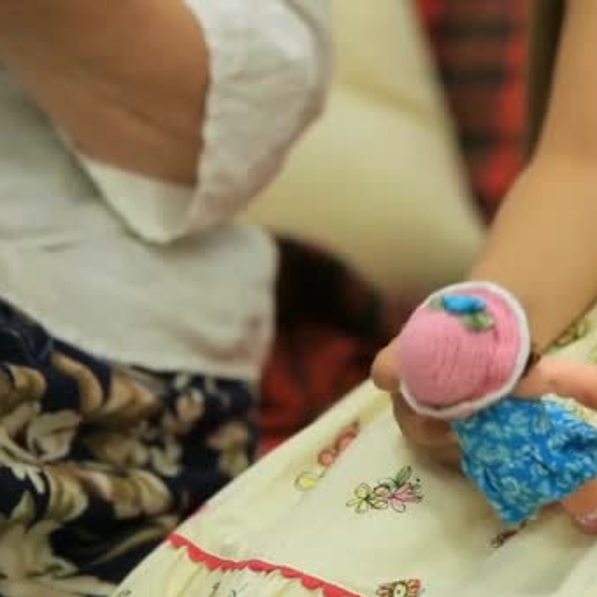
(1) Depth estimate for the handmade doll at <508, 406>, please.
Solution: 89.7 cm
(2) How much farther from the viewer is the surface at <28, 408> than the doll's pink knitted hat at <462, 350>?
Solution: 26.2 cm
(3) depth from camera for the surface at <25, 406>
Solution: 112.7 cm
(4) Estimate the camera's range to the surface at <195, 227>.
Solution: 123.6 cm
